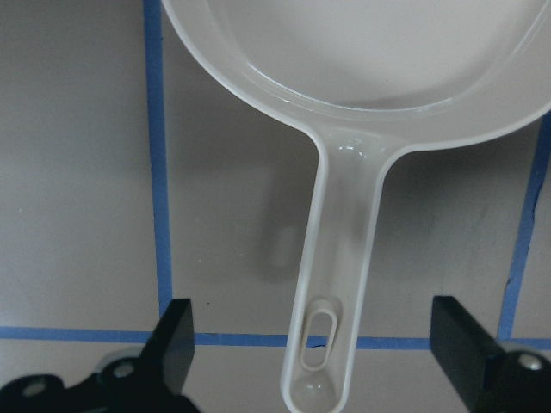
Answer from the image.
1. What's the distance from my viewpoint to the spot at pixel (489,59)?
9.1 inches
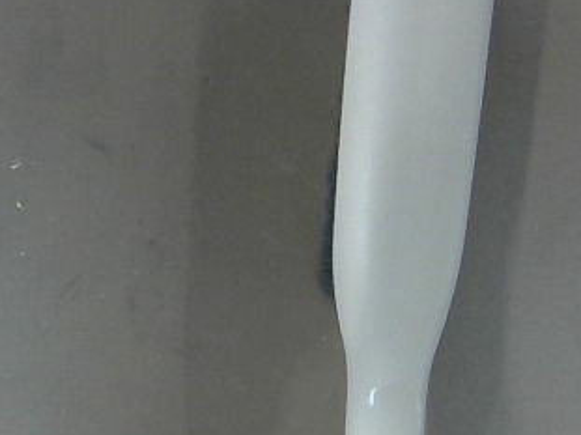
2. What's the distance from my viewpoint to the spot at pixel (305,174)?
11.8 inches
